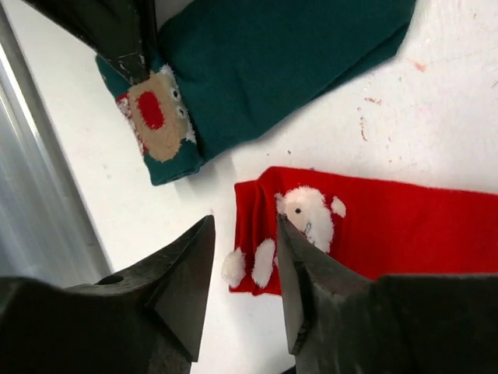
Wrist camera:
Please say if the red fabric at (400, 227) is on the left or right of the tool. right
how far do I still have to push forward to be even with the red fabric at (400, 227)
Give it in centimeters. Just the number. 1.2
